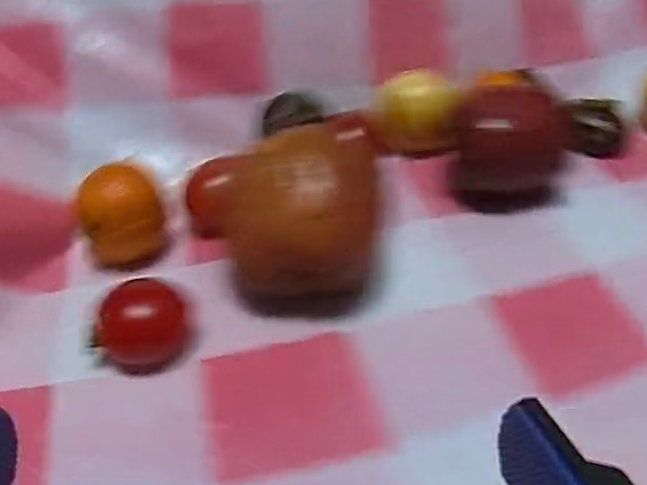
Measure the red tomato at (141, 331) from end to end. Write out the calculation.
Physical span ≈ 3.3 cm
Edge pixels: (141, 278), (141, 371)
Span in pixels = 371 - 278 = 93 px
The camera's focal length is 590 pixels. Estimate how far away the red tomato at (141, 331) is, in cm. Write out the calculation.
Depth = focal length · physical span / span in pixels = 590 · 3.3 / 93 = 20.9 cm
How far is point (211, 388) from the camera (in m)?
0.20
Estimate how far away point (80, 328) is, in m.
0.23
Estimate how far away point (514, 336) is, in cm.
20.2
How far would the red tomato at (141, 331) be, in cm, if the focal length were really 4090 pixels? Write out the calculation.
Depth = focal length · physical span / span in pixels = 4090 · 3.3 / 93 = 145.1 cm
